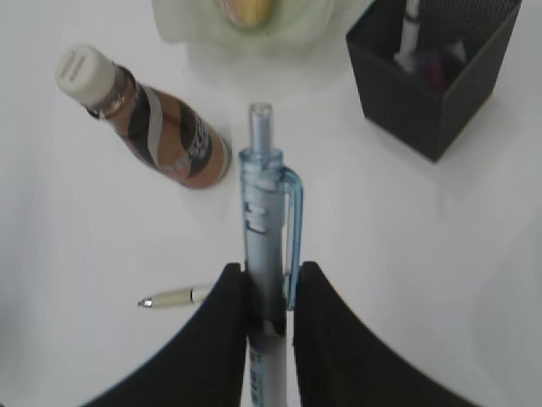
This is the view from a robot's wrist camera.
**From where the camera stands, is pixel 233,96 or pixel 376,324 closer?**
pixel 376,324

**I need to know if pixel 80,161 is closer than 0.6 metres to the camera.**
yes

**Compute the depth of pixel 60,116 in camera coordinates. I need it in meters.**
0.480 metres

